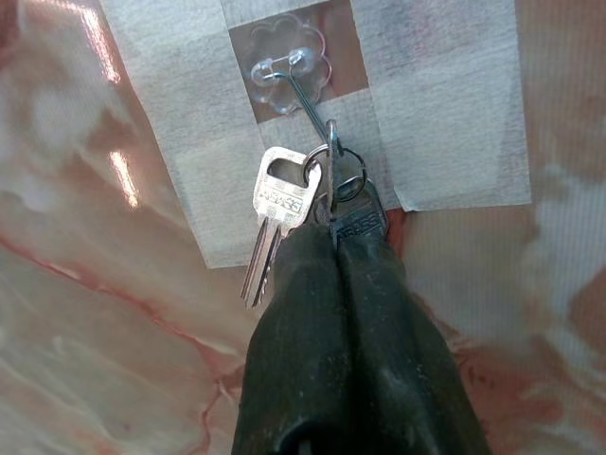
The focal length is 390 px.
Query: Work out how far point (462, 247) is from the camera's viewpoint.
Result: 11 centimetres.
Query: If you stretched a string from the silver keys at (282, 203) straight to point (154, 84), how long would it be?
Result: 5 centimetres.
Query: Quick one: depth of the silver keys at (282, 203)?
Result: 11 centimetres.
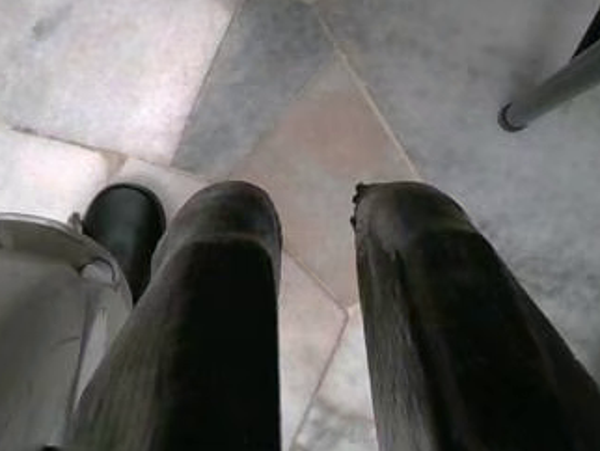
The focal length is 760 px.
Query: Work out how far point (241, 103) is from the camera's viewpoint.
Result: 64 centimetres.
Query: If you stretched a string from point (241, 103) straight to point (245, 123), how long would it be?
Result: 2 centimetres.
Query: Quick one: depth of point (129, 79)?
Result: 63 centimetres.
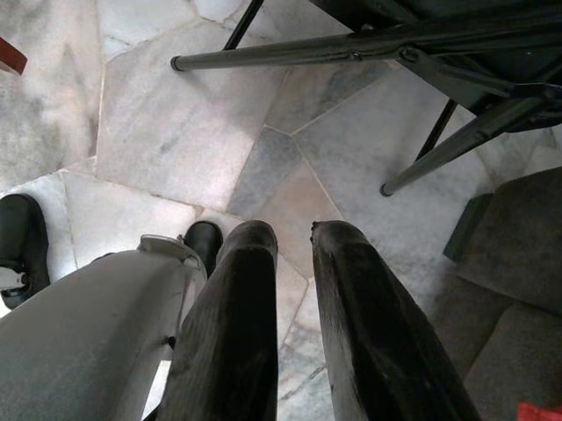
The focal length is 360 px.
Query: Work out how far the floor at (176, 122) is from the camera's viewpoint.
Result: 63 centimetres.
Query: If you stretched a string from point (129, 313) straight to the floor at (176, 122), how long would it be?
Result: 51 centimetres.
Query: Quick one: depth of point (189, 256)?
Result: 33 centimetres.
